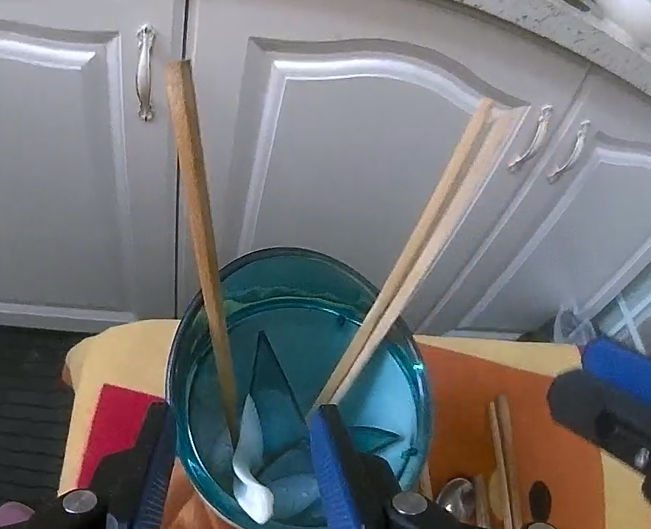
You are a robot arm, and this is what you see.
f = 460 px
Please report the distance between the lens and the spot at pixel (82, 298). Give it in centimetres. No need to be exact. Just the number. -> 67
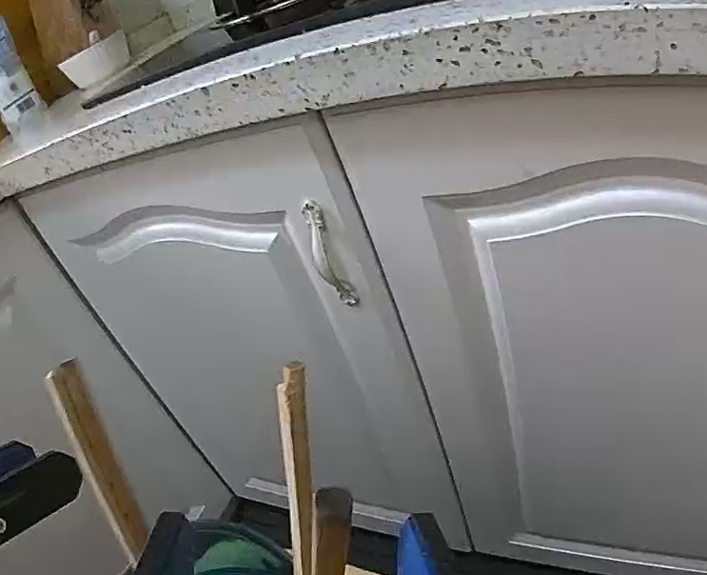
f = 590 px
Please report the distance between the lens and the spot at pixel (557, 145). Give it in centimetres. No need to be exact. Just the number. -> 36
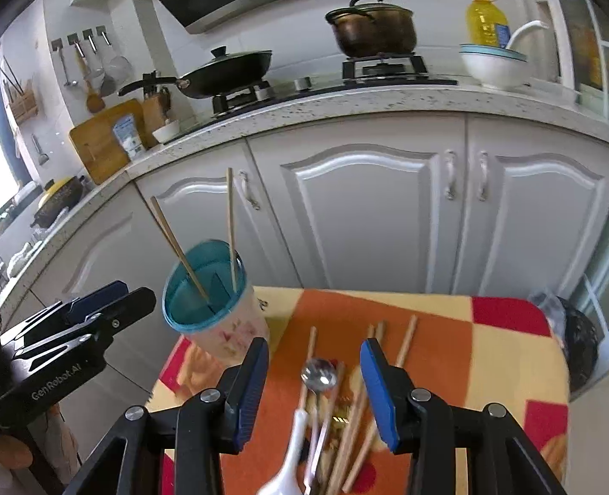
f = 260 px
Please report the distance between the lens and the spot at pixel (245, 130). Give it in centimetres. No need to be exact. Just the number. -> 49
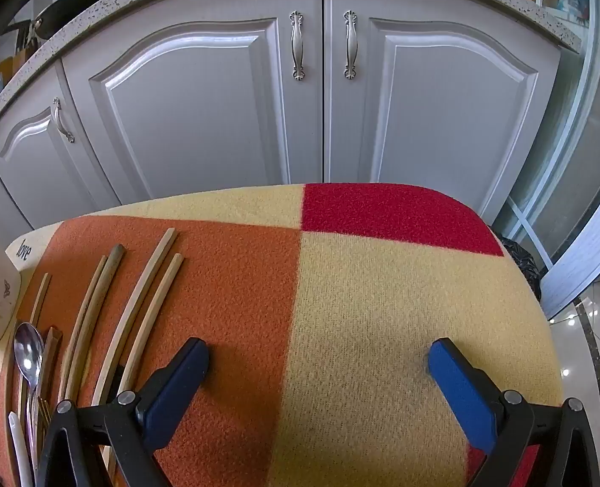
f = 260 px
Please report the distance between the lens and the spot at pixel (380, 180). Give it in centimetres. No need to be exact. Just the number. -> 47
